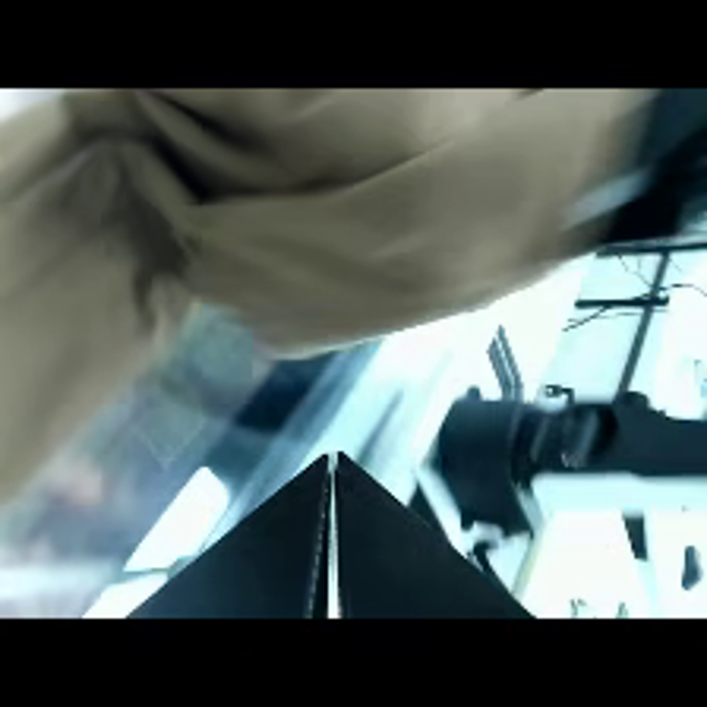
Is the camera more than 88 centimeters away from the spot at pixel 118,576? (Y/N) N.
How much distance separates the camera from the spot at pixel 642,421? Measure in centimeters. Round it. Around 62 centimeters.
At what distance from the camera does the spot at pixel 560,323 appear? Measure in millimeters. Around 971 millimeters.
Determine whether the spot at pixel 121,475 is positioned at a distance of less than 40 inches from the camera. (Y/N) Y.
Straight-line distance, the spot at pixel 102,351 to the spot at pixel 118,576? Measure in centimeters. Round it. Around 14 centimeters.
